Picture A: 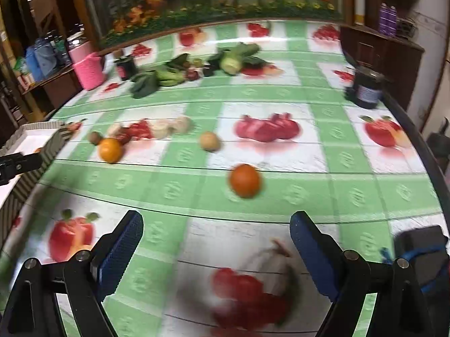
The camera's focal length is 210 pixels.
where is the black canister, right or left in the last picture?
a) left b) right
b) right
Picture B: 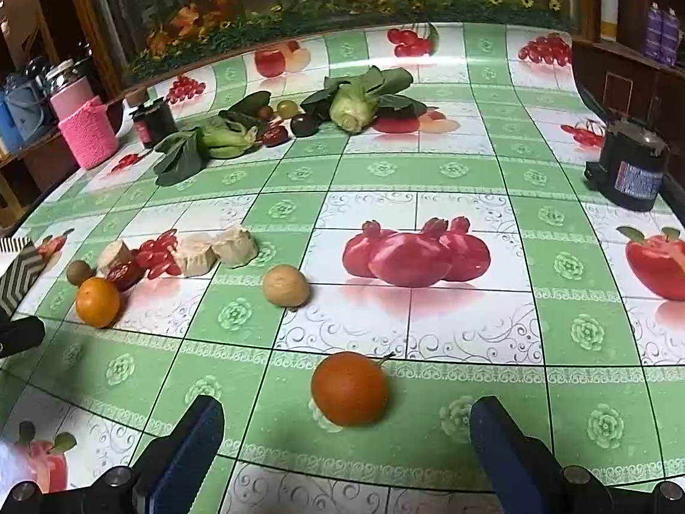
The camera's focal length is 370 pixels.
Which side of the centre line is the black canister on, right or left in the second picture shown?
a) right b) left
b) left
